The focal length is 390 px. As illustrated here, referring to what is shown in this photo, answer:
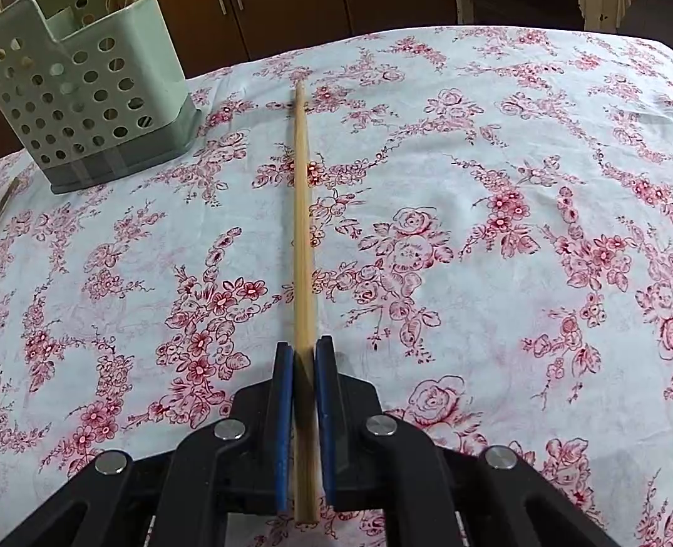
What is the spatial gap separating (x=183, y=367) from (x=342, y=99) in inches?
7.58

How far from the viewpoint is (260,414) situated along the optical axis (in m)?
0.08

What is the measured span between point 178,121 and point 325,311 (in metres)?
0.16

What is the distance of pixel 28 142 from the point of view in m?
0.19

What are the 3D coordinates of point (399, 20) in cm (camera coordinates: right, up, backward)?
(24.3, 89.3, -114.9)

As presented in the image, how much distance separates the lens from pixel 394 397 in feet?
0.39

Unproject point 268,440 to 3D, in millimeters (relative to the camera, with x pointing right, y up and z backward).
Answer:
(-13, -34, -73)

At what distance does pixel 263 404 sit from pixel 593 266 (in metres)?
0.14

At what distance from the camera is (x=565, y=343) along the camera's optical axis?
11.8 centimetres

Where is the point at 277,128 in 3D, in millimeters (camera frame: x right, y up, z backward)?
(-36, 89, -224)

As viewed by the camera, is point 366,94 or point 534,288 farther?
point 366,94

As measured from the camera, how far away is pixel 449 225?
15.7cm

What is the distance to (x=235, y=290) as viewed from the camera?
151mm

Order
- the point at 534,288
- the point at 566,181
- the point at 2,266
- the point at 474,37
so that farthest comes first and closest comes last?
the point at 474,37
the point at 2,266
the point at 566,181
the point at 534,288

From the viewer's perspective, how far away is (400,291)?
0.14 m

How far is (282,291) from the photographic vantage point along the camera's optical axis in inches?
5.85

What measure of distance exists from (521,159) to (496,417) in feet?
0.44

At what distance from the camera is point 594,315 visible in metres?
0.12

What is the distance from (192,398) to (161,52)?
0.654 ft

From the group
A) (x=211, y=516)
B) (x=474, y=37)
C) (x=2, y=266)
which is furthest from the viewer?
(x=474, y=37)

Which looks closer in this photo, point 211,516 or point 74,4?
point 211,516

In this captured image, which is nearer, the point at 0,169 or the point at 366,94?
the point at 366,94

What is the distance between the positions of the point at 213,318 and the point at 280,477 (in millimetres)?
91
